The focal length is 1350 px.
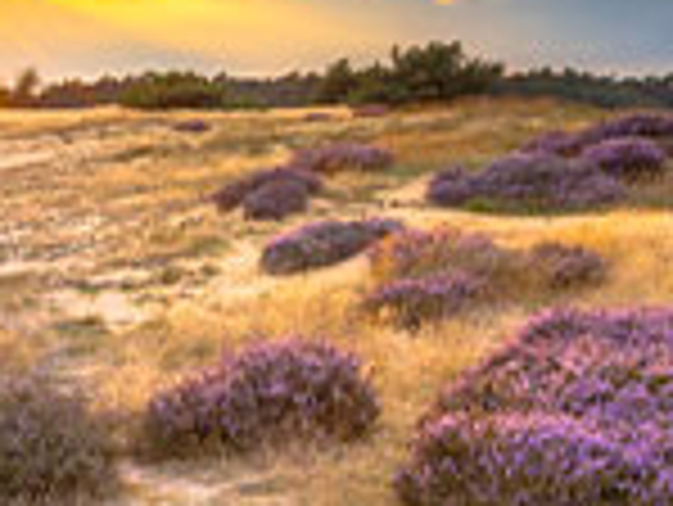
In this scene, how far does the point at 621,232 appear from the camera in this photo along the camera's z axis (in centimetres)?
1828

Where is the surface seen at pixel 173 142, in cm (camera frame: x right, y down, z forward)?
(-487, -328, 4035)

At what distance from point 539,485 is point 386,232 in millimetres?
12125

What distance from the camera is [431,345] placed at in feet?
39.7

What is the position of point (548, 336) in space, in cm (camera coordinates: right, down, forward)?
(146, 63, 1091)

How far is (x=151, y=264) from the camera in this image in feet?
65.9

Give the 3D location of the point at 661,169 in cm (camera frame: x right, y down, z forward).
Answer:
(540, -145, 2663)

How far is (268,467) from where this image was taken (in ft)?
29.0

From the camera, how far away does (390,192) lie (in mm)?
26567

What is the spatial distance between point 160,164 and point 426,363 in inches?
959

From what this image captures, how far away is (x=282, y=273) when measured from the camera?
1810 cm

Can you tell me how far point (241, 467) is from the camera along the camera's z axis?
8871 mm

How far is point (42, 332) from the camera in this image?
1529 cm

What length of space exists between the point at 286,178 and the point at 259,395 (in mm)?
16306

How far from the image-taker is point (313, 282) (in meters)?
16.7
